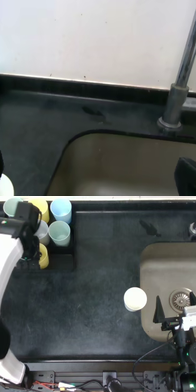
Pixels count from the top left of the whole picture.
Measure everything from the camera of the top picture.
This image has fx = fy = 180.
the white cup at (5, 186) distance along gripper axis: 9.4 centimetres
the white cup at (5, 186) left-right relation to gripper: Left
